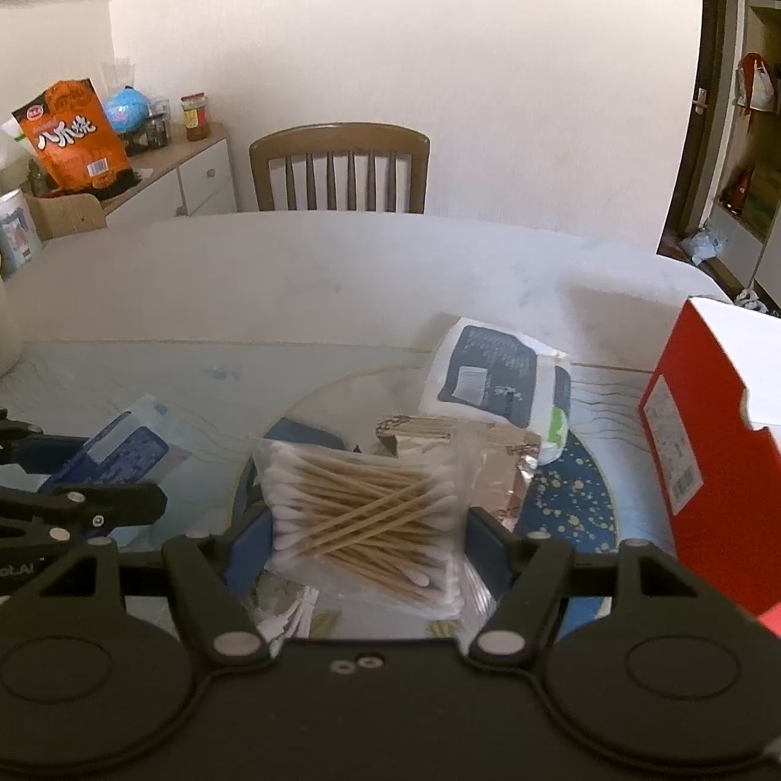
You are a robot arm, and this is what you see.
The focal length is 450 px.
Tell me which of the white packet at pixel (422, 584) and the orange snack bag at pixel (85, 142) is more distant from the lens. the orange snack bag
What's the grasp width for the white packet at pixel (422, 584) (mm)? 55 millimetres
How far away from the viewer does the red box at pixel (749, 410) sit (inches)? 7 inches
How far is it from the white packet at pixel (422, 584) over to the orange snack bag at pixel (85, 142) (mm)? 866 millimetres
